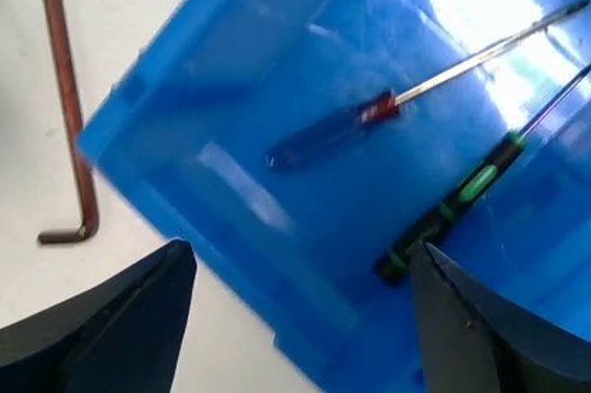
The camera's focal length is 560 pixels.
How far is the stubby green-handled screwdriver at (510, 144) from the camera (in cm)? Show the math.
Real size ~ 14.4 cm
Edge pixels: (382, 277), (589, 64)
Size in pixels = sqrt((589 - 382)**2 + (277 - 64)**2) = 297 px
Depth = focal length * real size / size in pixels = 560 * 14.4 / 297 = 27.2 cm
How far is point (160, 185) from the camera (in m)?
0.263
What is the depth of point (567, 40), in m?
0.260
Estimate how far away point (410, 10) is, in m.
0.270
